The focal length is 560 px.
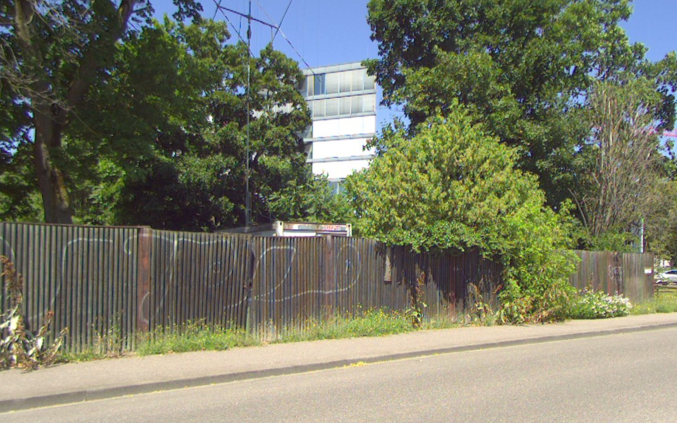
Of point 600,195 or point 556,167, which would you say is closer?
point 600,195

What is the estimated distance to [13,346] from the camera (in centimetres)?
732

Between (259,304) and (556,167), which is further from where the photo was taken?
(556,167)

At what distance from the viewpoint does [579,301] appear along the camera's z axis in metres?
16.6

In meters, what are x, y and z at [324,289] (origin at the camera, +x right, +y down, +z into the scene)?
(-0.30, 1.60, 11.82)

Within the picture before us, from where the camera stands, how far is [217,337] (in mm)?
9661

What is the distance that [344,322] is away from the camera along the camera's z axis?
11.7 metres

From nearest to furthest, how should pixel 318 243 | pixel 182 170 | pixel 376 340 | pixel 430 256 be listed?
pixel 376 340, pixel 318 243, pixel 430 256, pixel 182 170

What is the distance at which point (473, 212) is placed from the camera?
1758 cm

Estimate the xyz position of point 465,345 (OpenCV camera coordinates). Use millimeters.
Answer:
(2398, 2456, 10583)

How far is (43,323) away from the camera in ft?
27.5

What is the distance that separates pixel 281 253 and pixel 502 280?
7.15 meters

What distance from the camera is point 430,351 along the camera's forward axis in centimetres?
989

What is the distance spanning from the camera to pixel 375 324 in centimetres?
1182

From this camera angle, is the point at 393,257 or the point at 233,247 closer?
the point at 233,247

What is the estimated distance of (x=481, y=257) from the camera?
15288 millimetres

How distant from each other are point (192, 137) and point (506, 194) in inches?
855

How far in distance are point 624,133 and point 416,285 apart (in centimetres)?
1312

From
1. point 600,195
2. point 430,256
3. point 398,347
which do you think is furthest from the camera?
point 600,195

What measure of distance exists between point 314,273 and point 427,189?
6606 millimetres

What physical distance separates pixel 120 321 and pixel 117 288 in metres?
0.54

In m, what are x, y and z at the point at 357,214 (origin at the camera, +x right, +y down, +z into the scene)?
(0.73, 0.14, 21.58)

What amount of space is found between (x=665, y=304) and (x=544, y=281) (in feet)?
22.2
